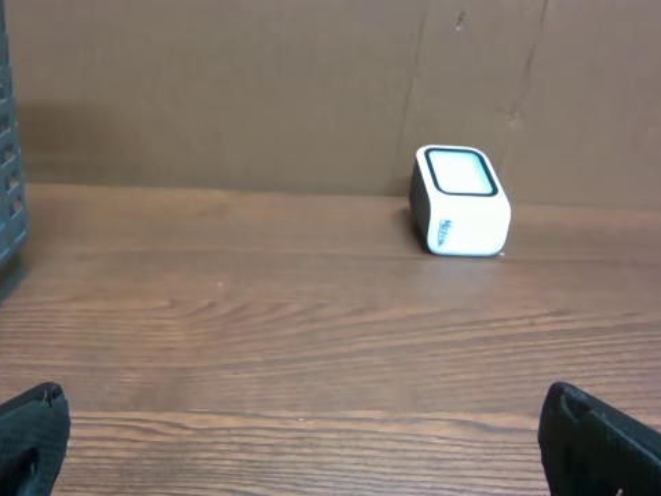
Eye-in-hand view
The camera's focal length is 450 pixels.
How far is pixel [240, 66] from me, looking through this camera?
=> 544 mm
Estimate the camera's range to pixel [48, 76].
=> 526 mm
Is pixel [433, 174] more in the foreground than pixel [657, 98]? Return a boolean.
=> true
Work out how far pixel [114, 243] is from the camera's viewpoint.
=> 461 mm
